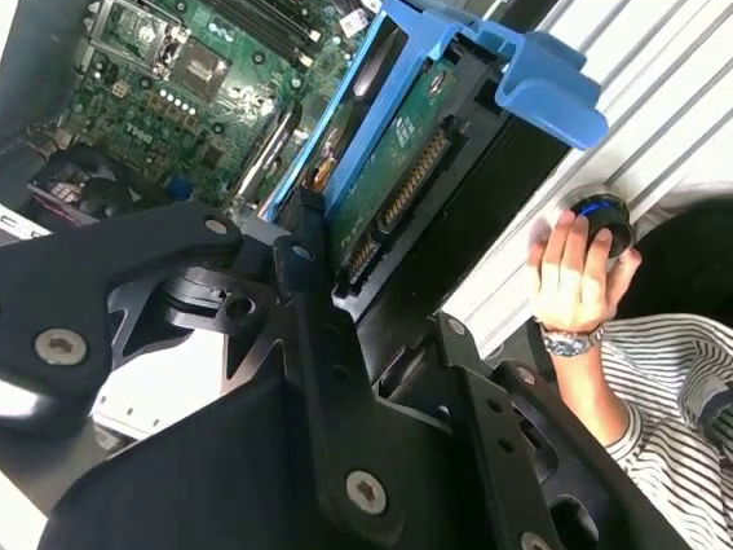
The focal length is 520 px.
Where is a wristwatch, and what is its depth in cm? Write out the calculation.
Position in the image: (561, 343)
Opposite edges: (543, 341), (600, 341)
Apparent span = 600 - 543 = 57 px
True span ≈ 6.2 cm
Depth = focal length * true span / apparent span = 520 * 6.2 / 57 = 56.6 cm
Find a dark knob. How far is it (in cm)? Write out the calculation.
Position in the image: (605, 210)
Opposite edges: (592, 195), (621, 253)
Apparent span = sqrt((621 - 592)^2 + (253 - 195)^2) = 65 px
True span ≈ 6.3 cm
Depth = focal length * true span / apparent span = 520 * 6.3 / 65 = 50.4 cm
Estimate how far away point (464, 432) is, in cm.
8.7
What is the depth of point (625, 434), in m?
0.68
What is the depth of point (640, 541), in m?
0.08
